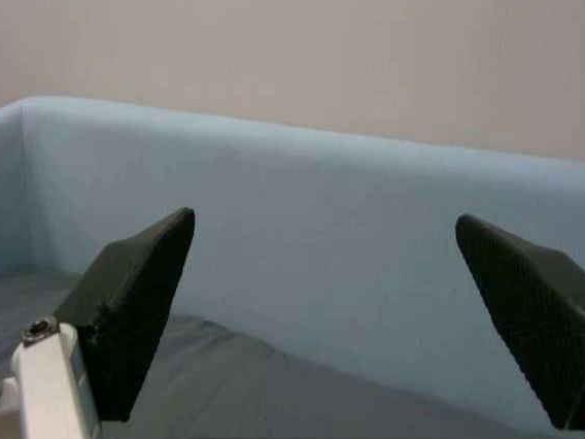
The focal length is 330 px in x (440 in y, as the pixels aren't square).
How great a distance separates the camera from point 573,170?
56.4cm

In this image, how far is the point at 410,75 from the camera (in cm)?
70.0

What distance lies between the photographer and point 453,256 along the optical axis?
621 millimetres

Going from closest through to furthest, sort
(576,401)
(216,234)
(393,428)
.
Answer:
(576,401) → (393,428) → (216,234)

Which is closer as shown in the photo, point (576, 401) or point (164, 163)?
point (576, 401)

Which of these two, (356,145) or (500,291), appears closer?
(500,291)

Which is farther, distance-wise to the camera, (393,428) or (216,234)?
(216,234)

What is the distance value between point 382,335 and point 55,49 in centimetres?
105.8

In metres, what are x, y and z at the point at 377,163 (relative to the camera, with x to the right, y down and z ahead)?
(0.164, -0.081, 0.642)

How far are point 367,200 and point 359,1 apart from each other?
31.7 cm

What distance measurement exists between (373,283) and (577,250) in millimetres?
348

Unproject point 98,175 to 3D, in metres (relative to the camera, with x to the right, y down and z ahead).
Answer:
(-0.494, -0.083, 0.853)

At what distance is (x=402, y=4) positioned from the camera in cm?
67.7

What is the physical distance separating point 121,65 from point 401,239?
2.619ft

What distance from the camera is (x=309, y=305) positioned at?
729 mm

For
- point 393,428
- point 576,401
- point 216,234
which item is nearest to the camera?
point 576,401

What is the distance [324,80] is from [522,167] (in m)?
0.41

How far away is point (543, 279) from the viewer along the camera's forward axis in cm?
8.7

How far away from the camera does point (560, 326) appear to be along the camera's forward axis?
3.24 inches

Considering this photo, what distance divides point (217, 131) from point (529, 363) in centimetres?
71.0

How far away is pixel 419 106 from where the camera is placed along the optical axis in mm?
707

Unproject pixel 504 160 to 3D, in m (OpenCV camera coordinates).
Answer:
(0.382, -0.080, 0.594)

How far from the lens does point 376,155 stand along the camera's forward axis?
0.65 meters
